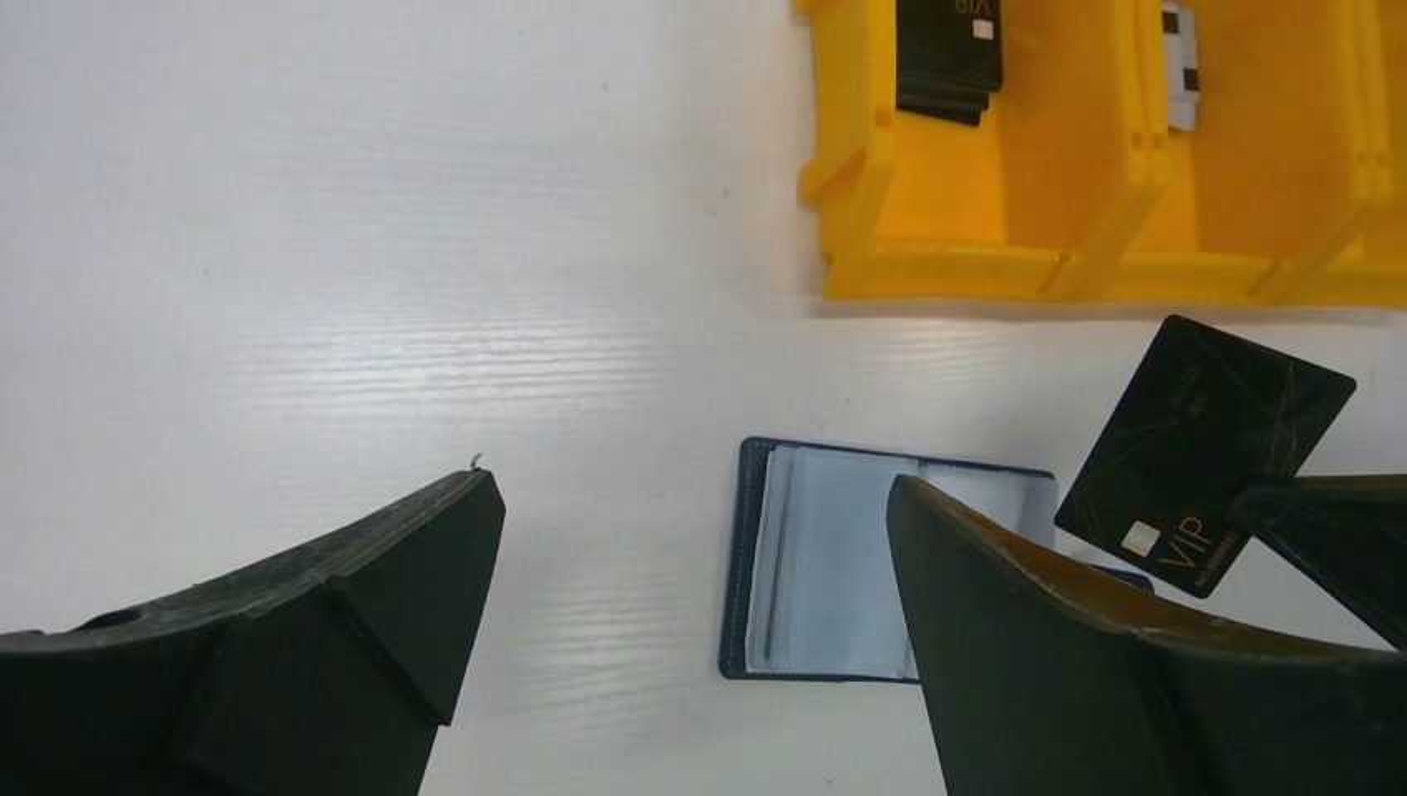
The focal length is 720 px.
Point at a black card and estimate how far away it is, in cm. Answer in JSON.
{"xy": [1228, 407], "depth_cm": 22.9}
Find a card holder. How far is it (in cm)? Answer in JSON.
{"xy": [813, 612], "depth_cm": 31.8}
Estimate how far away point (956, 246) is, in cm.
29.8
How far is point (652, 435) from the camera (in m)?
0.31
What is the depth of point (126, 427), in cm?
26.0
